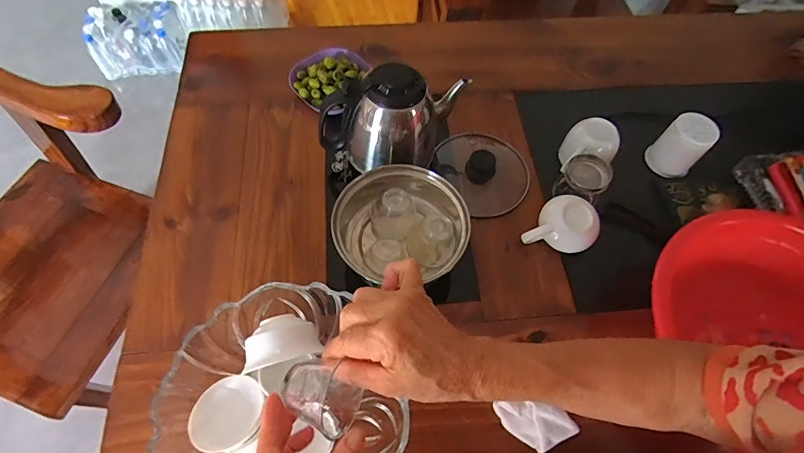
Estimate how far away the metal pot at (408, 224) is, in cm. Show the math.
Edge pixels: (329, 224), (470, 224)
Physical span ~ 18.3 cm
Span in pixels = 470 - 329 = 141 px
Focal length ~ 420 px
Distance = focal length * physical span / span in pixels = 420 * 18.3 / 141 = 54.5 cm
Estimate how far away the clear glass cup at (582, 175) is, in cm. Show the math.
Edge pixels: (557, 179), (612, 179)
Physical span ~ 7.9 cm
Span in pixels = 612 - 557 = 55 px
Distance = focal length * physical span / span in pixels = 420 * 7.9 / 55 = 60.3 cm
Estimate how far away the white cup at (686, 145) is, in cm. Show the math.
Edge pixels: (709, 117), (655, 173)
Physical span ~ 12.0 cm
Span in pixels = sqrt((709 - 655)**2 + (173 - 117)**2) = 78 px
Distance = focal length * physical span / span in pixels = 420 * 12.0 / 78 = 64.6 cm
